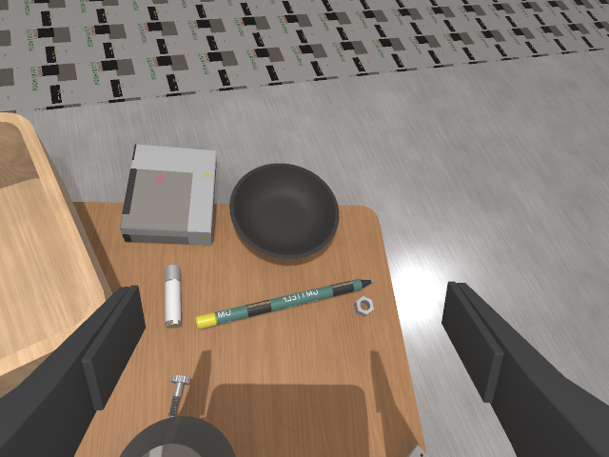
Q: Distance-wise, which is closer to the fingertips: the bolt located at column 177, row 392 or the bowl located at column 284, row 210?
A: The bolt
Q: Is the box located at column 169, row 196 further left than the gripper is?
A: Yes
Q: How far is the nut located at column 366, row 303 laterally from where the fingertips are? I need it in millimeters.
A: Right 56 millimetres
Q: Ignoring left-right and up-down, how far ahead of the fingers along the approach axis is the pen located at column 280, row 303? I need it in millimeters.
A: 154 millimetres
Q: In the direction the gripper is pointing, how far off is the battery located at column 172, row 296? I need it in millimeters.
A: 146 millimetres
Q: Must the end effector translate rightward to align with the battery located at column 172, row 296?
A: No
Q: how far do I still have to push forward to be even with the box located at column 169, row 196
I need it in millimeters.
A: 195 millimetres
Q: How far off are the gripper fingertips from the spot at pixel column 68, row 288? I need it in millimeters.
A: 231 millimetres
